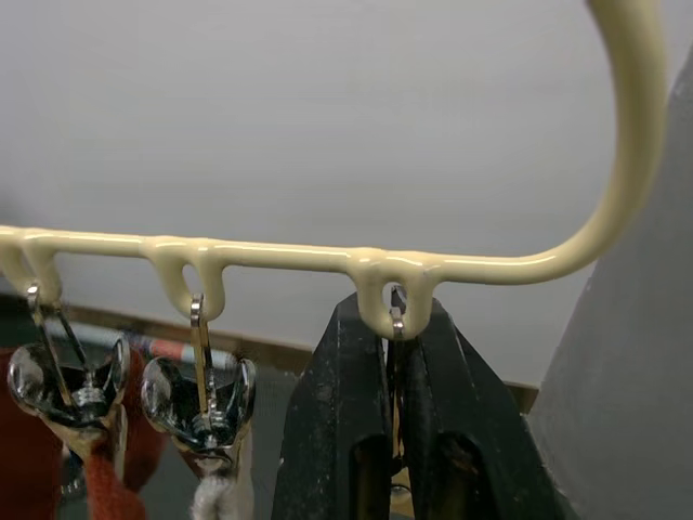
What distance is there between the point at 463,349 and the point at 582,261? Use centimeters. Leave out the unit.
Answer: 2.4
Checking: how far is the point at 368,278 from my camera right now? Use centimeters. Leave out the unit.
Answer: 7.4
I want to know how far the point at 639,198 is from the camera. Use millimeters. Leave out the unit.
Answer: 64
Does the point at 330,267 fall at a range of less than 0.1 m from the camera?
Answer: Yep
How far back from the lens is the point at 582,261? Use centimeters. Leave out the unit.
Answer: 6.7
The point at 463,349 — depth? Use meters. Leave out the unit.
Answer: 0.073
